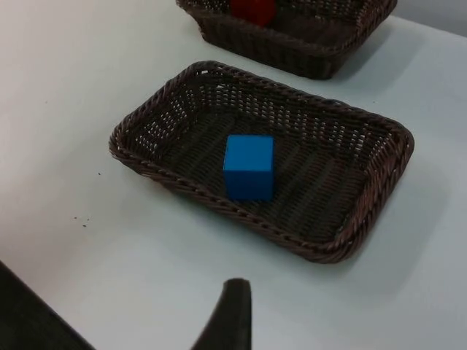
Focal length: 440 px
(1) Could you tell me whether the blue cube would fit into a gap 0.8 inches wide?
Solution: no
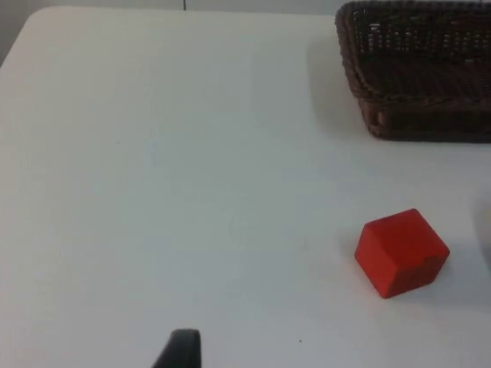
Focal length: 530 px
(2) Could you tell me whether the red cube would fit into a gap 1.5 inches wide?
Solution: no
